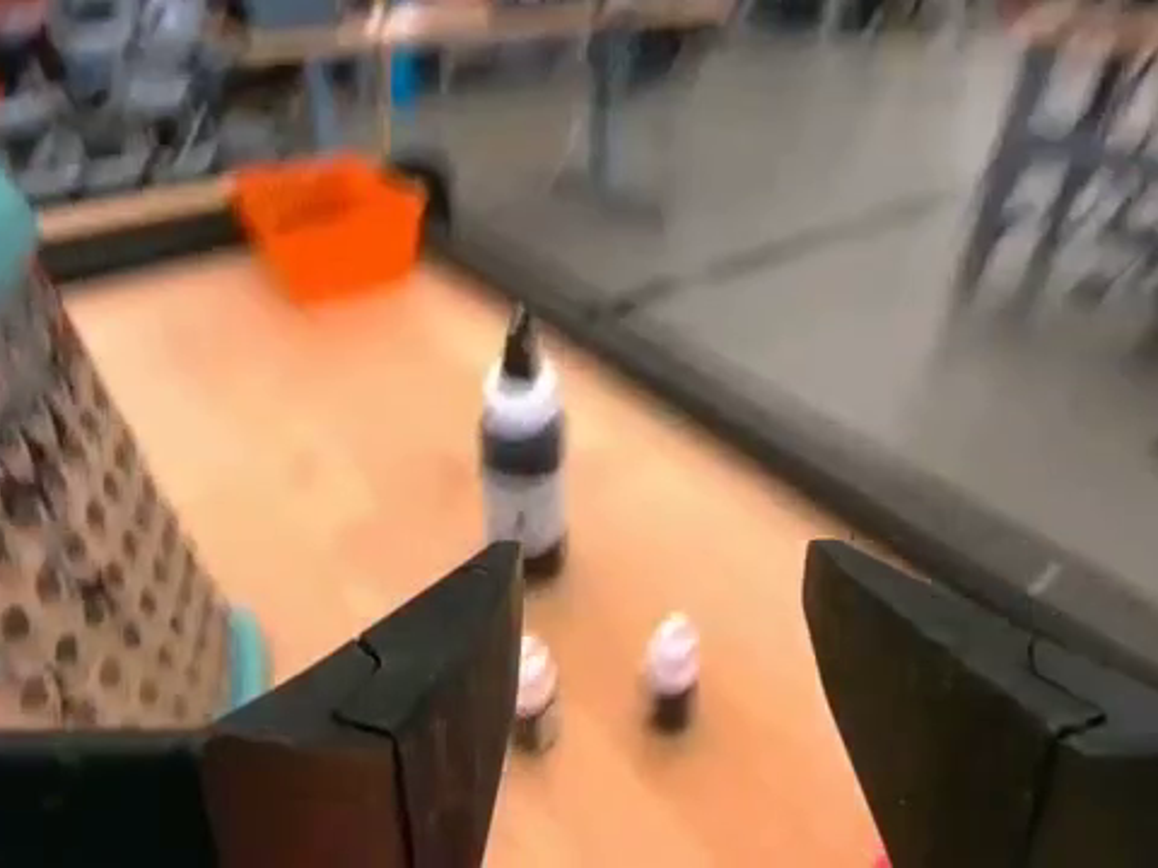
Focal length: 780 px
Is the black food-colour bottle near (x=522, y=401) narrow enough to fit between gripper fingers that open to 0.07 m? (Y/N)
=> Y
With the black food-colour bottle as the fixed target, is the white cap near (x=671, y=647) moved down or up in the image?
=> Up
